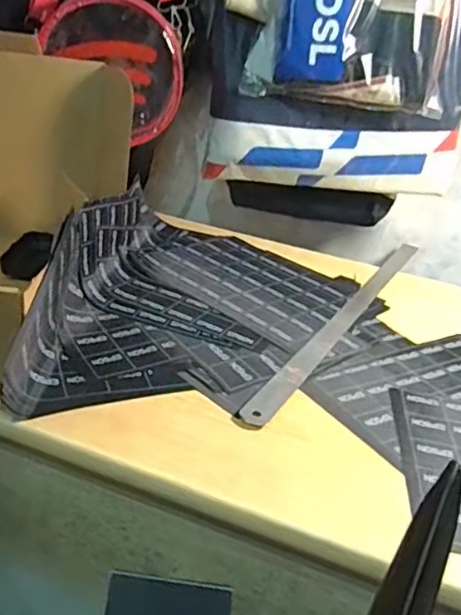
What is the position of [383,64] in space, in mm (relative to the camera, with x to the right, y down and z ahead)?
(206, -329, 811)

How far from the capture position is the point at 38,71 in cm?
80.6

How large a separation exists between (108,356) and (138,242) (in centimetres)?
28.0

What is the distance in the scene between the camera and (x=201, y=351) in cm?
64.0

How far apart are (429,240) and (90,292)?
2.054 ft

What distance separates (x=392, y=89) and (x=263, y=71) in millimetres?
181

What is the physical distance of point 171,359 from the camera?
0.620 m

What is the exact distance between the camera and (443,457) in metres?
0.539

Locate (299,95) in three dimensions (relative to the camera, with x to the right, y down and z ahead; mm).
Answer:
(100, -307, 866)

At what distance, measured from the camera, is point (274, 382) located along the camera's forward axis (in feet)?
1.976

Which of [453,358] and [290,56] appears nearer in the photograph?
[453,358]

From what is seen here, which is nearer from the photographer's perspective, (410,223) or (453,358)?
(453,358)

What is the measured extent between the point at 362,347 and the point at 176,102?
45.7 centimetres

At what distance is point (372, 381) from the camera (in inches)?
25.12

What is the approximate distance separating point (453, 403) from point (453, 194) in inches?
20.09

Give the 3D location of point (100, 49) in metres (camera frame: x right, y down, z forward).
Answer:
(-0.180, -0.355, 0.815)

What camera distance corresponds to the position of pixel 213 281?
2.605 feet

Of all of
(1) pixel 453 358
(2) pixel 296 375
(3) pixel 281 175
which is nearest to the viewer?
(2) pixel 296 375

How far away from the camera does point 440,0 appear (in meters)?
0.777

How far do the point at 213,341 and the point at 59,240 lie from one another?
19.6 cm

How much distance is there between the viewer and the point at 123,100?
0.783 meters

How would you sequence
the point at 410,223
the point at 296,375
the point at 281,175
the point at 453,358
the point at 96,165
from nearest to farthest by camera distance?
the point at 296,375
the point at 453,358
the point at 96,165
the point at 281,175
the point at 410,223
